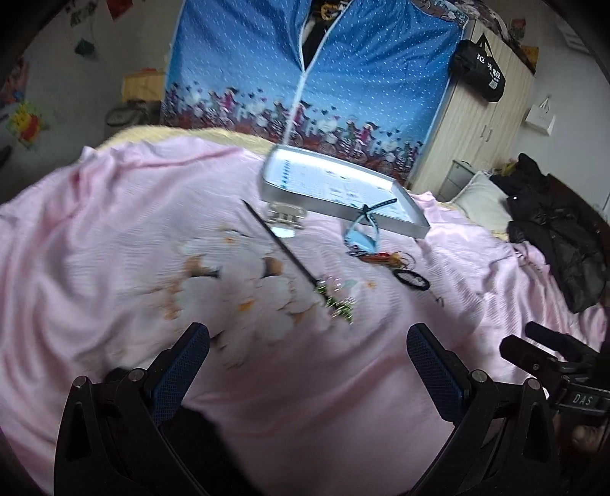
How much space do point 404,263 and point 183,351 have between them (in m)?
0.338

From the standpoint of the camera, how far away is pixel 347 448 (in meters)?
0.133

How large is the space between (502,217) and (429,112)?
0.704 metres

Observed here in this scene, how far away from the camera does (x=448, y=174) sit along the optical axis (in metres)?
1.253

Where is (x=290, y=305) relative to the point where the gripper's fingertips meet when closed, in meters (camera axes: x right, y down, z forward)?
(-0.014, 0.007, 0.068)

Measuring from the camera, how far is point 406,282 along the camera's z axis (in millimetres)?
297

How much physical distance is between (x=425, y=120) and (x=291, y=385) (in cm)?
140.7

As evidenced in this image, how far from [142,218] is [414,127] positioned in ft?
4.375

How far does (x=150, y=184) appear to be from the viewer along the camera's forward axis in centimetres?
27.2

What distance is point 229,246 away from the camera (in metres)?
0.212

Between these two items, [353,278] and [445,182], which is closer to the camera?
[353,278]

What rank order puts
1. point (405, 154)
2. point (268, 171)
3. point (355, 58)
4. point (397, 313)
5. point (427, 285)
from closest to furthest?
point (397, 313) → point (427, 285) → point (268, 171) → point (355, 58) → point (405, 154)

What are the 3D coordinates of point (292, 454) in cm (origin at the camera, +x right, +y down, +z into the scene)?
(-1.0, 14.3, 12.6)

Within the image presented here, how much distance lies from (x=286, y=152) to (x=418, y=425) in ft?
1.966

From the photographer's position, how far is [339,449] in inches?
5.18

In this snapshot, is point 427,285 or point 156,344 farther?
point 427,285

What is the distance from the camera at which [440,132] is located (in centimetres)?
109.4

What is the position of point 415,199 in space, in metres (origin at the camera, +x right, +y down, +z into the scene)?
(0.310, -0.163, 0.603)

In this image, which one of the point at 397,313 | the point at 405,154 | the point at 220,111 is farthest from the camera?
the point at 405,154

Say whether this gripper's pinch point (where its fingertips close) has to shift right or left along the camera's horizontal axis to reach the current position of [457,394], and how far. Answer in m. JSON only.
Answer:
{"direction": "right", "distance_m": 0.050}

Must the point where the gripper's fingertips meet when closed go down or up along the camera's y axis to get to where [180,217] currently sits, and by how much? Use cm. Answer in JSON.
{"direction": "up", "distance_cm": 8.1}

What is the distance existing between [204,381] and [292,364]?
0.069 metres

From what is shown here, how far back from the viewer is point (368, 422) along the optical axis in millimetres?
150

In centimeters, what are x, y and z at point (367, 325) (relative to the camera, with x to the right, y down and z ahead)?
(5.7, 6.4, 20.9)

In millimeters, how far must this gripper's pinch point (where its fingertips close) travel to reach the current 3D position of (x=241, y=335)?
66

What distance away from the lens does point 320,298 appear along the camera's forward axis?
0.706 feet

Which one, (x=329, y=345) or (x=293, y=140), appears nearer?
(x=329, y=345)
